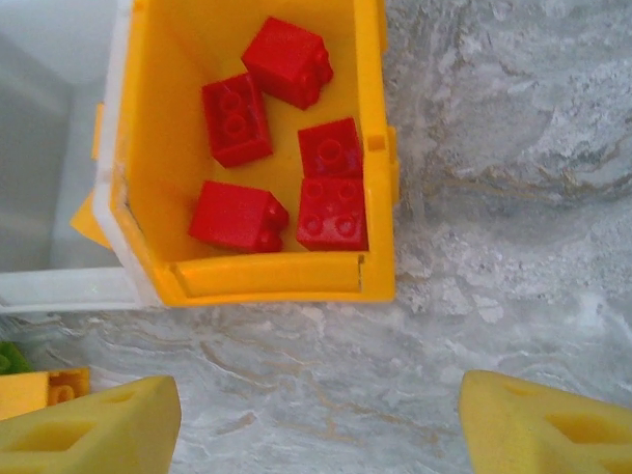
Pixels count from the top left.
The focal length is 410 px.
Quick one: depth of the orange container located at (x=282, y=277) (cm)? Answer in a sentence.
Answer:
The distance from the camera to the orange container located at (x=282, y=277) is 19.3cm.
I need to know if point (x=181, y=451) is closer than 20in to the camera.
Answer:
Yes.
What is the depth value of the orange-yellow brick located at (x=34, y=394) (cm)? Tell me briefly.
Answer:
The depth of the orange-yellow brick located at (x=34, y=394) is 21.8cm.
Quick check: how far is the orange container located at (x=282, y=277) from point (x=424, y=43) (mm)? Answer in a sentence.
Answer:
In the real scene, the orange container located at (x=282, y=277) and point (x=424, y=43) are separated by 171mm, point to point.
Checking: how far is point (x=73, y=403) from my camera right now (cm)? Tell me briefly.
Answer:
Point (x=73, y=403) sits 7.6cm from the camera.
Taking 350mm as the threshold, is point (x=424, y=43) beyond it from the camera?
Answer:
No.
